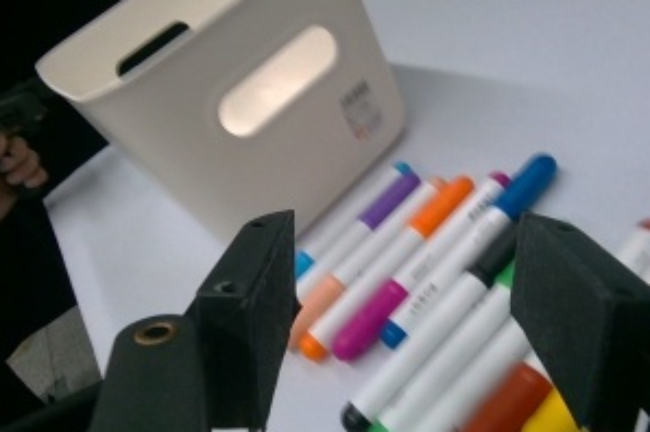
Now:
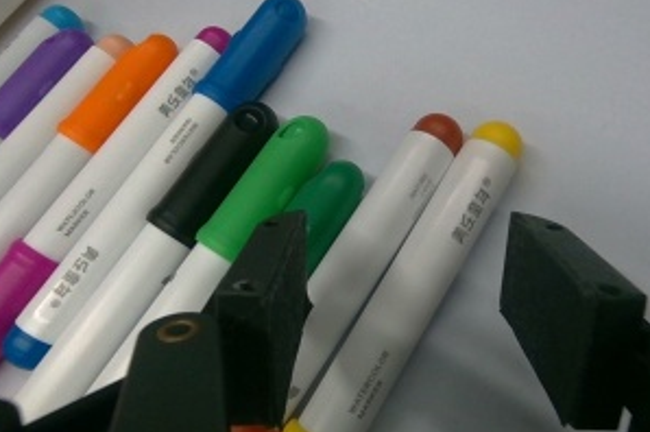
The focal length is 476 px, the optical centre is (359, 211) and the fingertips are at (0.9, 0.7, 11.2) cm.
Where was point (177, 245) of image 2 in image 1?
[482, 284]
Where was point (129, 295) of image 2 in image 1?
[453, 310]
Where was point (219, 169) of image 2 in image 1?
[507, 246]
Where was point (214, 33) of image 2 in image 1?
[498, 174]
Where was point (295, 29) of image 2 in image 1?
[551, 173]
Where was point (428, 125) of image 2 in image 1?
[645, 224]
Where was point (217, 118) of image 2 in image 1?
[504, 220]
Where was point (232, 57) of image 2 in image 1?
[511, 187]
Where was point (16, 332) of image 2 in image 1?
[390, 327]
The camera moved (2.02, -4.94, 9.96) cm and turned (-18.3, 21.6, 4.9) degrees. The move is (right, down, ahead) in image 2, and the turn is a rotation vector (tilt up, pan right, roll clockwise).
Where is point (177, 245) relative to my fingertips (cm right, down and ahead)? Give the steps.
In image 1: (482, 284)
Lens distortion: small
Without the rotation = (482, 284) rotated by (18.3, -21.6, -4.9) degrees = (298, 126)
Parallax in x = 298 - 177 = 121 px
Pixels from centre = 298 - 359 = -61 px
Depth = (focal length * move right - pixels from centre * move ahead) / parallax = (476 * 2.02 - (-61) * 9.96) / 121 = (961.52 - (-607.56)) / 121 = 1569.08 / 121 = 13.0 cm
Right of the camera = (x - centre x) * depth / focal length = (177 - 359) * 13.0 / 476 = -5.0 cm
Down from the camera = (y - centre y) * depth / focal length = (245 - 211) * 13.0 / 476 = 0.9 cm
From the fingertips = (right, down, depth) - fingertips = (-5.0, 0.9, 13.0) - (0.9, 0.7, 11.2) = (-5.9, 0.2, 1.8) cm
Between the fingers? no
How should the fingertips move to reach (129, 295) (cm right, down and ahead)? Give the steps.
In image 1: (453, 310)
Lens distortion: small
Without the rotation = (453, 310) rotated by (18.3, -21.6, -4.9) degrees = (271, 154)
Parallax in x = 271 - 129 = 142 px
Pixels from centre = 271 - 359 = -88 px
Depth = (focal length * move right - pixels from centre * move ahead) / parallax = (476 * 2.02 - (-88) * 9.96) / 142 = (961.52 - (-876.48)) / 142 = 1838 / 142 = 12.9 cm
Right of the camera = (x - centre x) * depth / focal length = (129 - 359) * 12.9 / 476 = -6.2 cm
Down from the camera = (y - centre y) * depth / focal length = (295 - 211) * 12.9 / 476 = 2.3 cm
From the fingertips = (right, down, depth) - fingertips = (-6.2, 2.3, 12.9) - (0.9, 0.7, 11.2) = (-7.1, 1.6, 1.7) cm
Between the fingers? no
